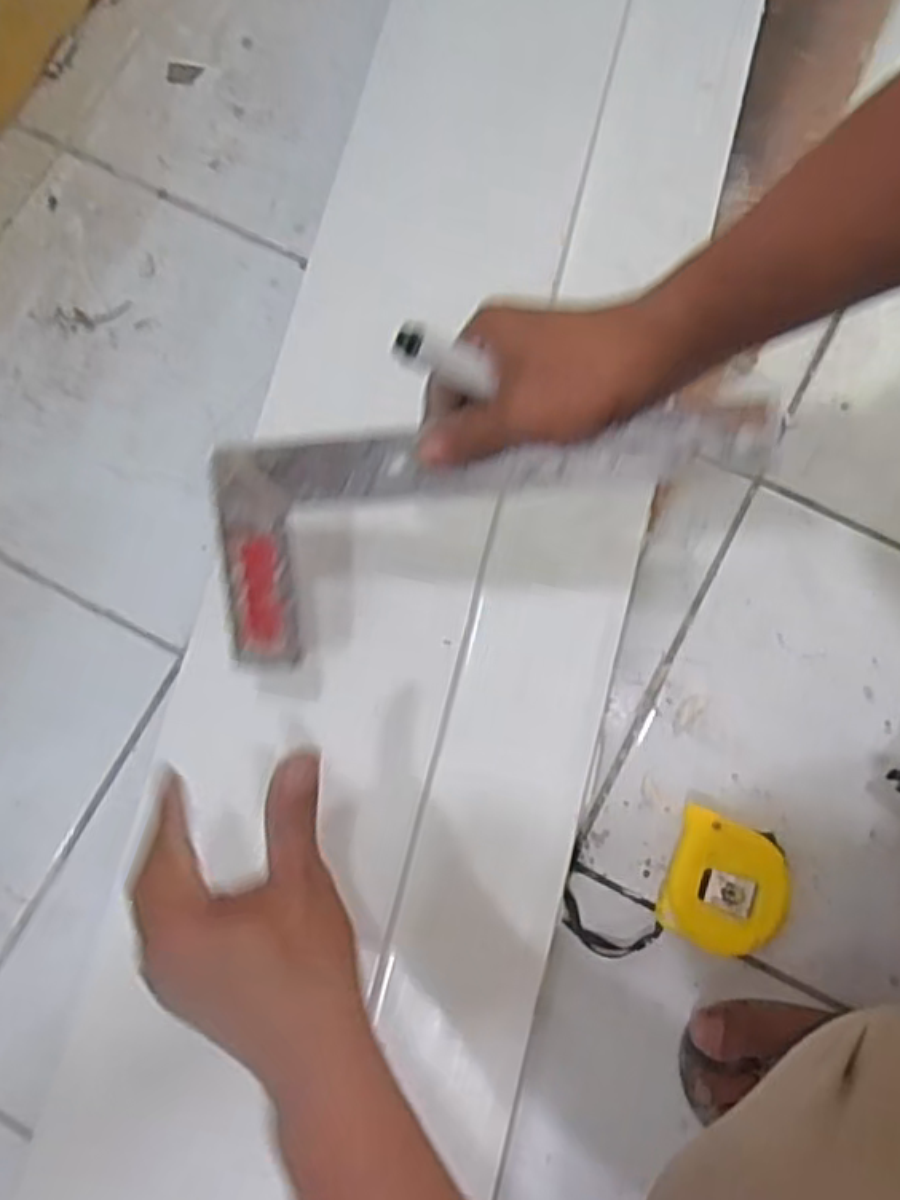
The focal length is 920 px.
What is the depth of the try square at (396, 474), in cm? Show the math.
Opposite edges: (213, 513), (772, 453)
Real size ≈ 28.6 cm
Size in the image = √((772 − 213)² + (513 − 453)²) = 562 px
Distance from the camera = focal length × real size ÷ size in the image = 920 × 28.6 ÷ 562 = 46.8 cm
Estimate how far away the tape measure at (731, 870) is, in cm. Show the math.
Opposite edges: (746, 825), (709, 953)
Real size ≈ 8.3 cm
Size in the image = √((746 − 709)² + (953 − 825)²) = 133 px
Distance from the camera = focal length × real size ÷ size in the image = 920 × 8.3 ÷ 133 = 57.4 cm
